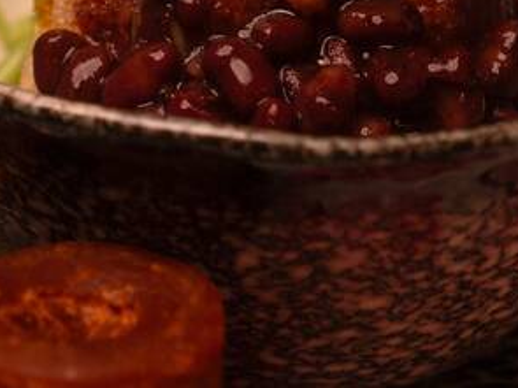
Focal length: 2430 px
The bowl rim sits 37.8 centimetres from the camera.
